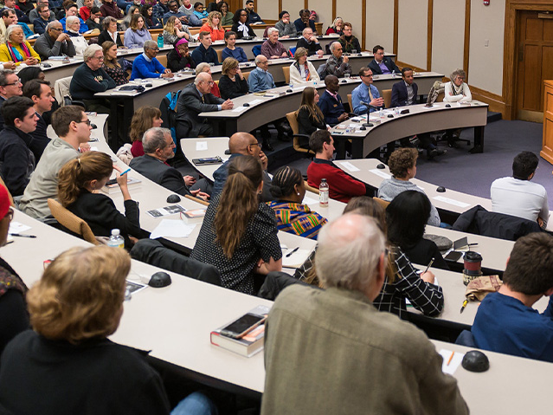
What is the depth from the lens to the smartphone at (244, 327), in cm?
268.0
